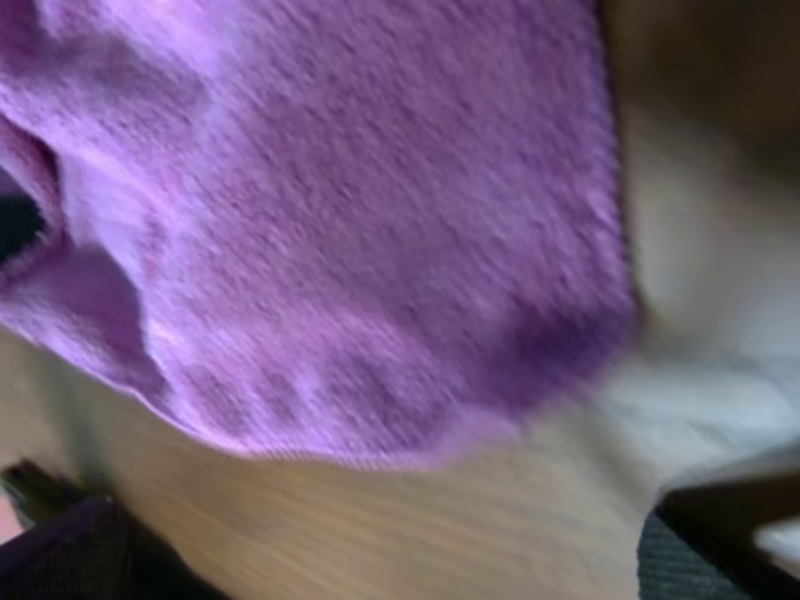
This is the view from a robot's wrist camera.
So if I just push forward from here, do I pass within 30 mm of the cloth at (316,168)?
A. No
B. Yes
A
Tell me whether the jaws would still fall short of the cloth at (316,168) once pushed 20 mm along their axis.
A. Yes
B. No
A
